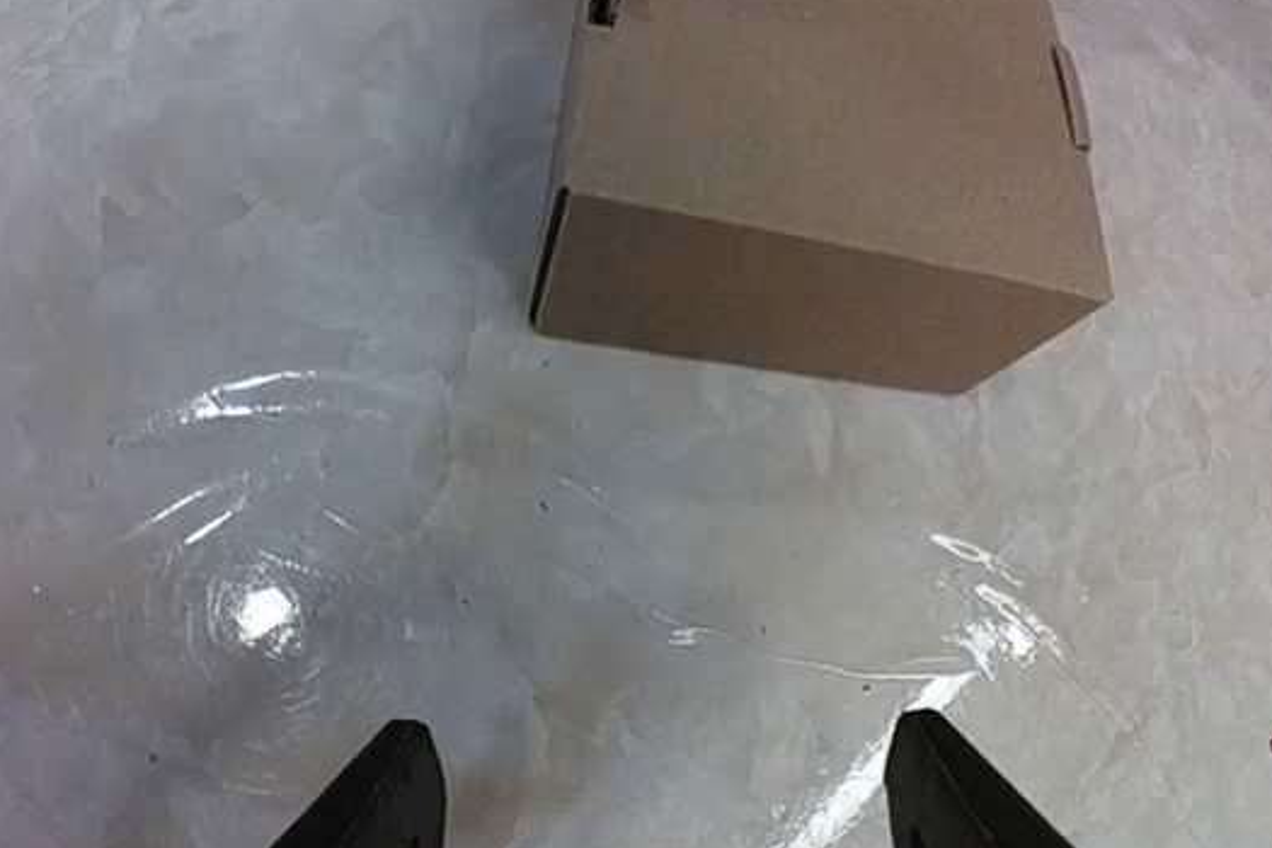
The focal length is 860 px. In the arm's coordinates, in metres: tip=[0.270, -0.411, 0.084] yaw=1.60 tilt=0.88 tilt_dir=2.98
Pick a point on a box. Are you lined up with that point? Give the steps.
Box: at (824, 168)
Where the gripper would land if it went straight down: (576, 725)
Gap right in the picture ≈ 0.035 m
Gap up in the picture ≈ 0.096 m
Picture right, in the arm's axes = (cos(yaw), sin(yaw)) = (cos(1.60), sin(1.60)) = (-0.029, 1.000)
Picture up, in the arm's axes = (-sin(yaw), cos(yaw)) = (-1.000, -0.029)
Move = gap right · picture right + gap up · picture up = 0.035 · (-0.029, 1.000) + 0.096 · (-1.000, -0.029) = (-0.097, 0.032) m
Target = tip + move = (0.270, -0.411) + (-0.097, 0.032) = (0.173, -0.379) m
Length of the move = √((-0.097)² + 0.032²) = 0.102 m
Lined up (within 0.02 m)? 0.102 ≥ 0.02, so no
